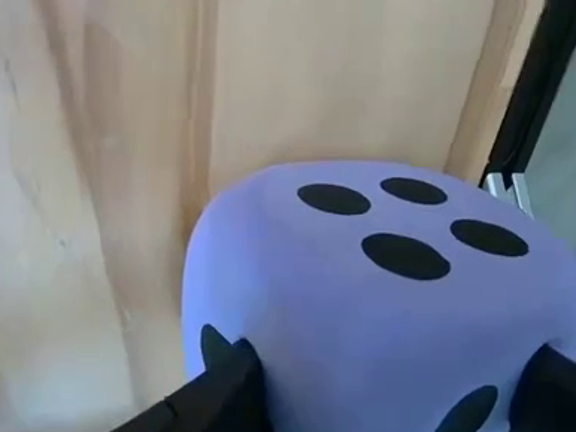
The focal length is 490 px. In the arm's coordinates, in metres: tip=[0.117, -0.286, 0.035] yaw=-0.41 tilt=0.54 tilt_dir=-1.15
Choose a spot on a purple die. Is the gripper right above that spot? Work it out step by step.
Purple die: at (387, 350)
Where the gripper would land: (315, 247)
Gap right in the image ≈ -0.012 m, after correcting for the viewing angle (in raw pixels, the point is right of the landing spot)
Gap up in the image ≈ 0.028 m, after correcting for the viewing angle (in raw pixels, the point is below the landing spot)
Image right, in the arm's axes = (cos(yaw), sin(yaw)) = (cos(-0.41), sin(-0.41)) = (0.917, -0.399)
Image up, in the arm's axes = (-sin(yaw), cos(yaw)) = (0.399, 0.917)
Move = gap right × image right + gap up × image up = -0.012 × (0.917, -0.399) + 0.028 × (0.399, 0.917) = (0.000, 0.030) m
Goal = tip + move = (0.117, -0.286) + (0.000, 0.030) = (0.117, -0.256) m
Length of the move = √(0.000² + 0.030²) = 0.030 m
Lined up (within 0.02 m)? 0.030 ≥ 0.02, so no
